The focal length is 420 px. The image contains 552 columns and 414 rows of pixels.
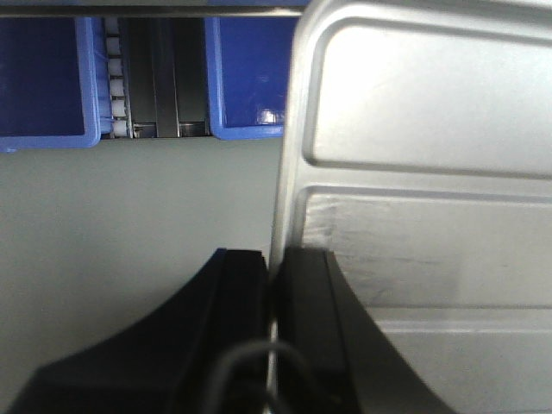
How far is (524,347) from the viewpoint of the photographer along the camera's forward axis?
15.8cm

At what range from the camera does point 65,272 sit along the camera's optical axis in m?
0.930

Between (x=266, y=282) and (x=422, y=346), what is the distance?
0.076 m

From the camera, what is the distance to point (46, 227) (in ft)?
3.026

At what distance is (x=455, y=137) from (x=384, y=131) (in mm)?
22

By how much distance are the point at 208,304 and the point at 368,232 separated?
0.065m

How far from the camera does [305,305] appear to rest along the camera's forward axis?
0.089 meters

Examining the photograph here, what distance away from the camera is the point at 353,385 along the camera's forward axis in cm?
6.5

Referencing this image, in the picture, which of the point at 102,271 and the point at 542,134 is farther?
the point at 102,271

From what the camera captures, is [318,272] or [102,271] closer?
[318,272]

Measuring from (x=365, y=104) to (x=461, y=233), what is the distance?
0.183 feet

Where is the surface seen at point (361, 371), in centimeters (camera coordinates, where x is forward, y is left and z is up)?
(6.8, -1.5, -2.9)

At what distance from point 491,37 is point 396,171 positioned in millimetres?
47

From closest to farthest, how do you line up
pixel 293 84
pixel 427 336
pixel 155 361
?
pixel 155 361, pixel 293 84, pixel 427 336

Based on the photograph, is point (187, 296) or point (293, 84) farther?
point (293, 84)

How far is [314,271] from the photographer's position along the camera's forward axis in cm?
10.5

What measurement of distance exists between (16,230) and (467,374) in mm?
973

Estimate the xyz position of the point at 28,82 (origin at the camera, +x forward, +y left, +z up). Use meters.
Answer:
(0.829, 0.460, 0.204)

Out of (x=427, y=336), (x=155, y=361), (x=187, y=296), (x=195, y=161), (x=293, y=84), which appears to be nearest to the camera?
(x=155, y=361)

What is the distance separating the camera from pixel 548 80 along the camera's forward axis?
0.127 meters

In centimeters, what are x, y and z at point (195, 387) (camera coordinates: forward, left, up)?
(6.7, 1.1, -3.1)

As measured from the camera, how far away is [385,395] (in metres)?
0.063

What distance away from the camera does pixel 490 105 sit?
126 millimetres
